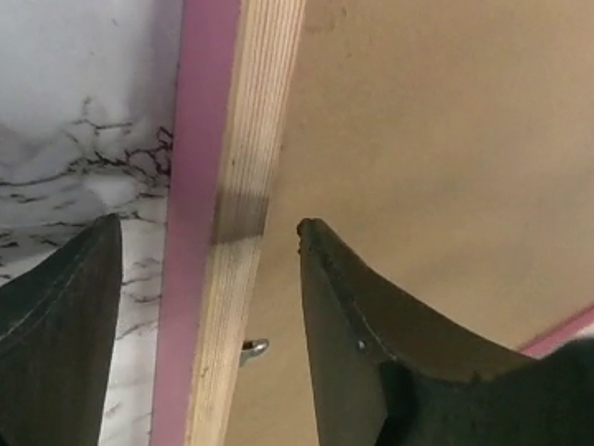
How far forward of the tool tip is the brown backing board at (533, 38), along the tool axis? (Unit: inches)
2.7

how much left or right till im lined up with the brown backing board at (533, 38)
(Unit: inches) Use signs: + is right.
3.8

